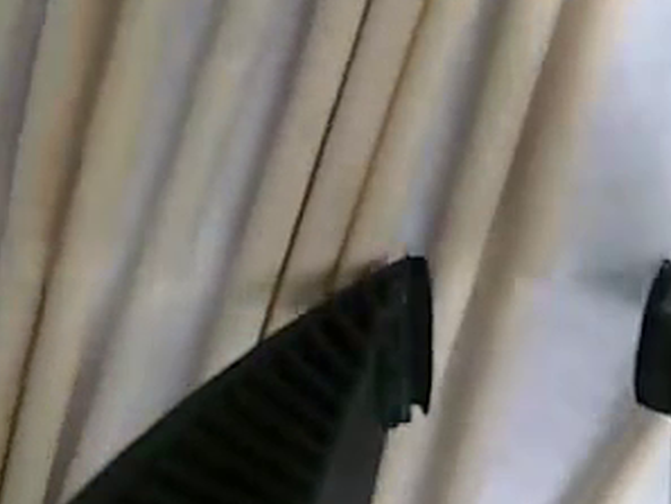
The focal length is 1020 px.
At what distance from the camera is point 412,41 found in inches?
4.51

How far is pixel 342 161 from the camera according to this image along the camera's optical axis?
121mm

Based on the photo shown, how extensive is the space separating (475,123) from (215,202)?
1.31 inches

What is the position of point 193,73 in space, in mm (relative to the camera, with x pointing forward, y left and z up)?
(121, 16, 21)

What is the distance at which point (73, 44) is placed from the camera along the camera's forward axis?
0.389 feet

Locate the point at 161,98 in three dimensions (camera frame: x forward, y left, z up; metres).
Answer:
(0.122, 0.020, 0.018)

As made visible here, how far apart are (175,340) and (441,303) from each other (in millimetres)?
35

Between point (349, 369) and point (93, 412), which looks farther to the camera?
point (93, 412)

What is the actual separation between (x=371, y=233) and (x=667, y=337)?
0.037m

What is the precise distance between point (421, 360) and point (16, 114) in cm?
5.6

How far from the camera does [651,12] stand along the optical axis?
0.107m

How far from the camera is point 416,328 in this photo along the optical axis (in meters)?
0.124

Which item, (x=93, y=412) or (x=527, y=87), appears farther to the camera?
(x=93, y=412)

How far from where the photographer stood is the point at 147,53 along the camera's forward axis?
118 millimetres

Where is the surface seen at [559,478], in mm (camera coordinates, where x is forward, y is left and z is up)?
(136, -30, -30)

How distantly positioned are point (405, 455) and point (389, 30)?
0.059m

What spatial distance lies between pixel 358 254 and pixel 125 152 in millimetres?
30

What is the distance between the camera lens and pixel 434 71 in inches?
4.50

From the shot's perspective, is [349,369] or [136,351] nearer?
[349,369]

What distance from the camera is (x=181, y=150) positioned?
0.123 m

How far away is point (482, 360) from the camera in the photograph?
13.1 centimetres
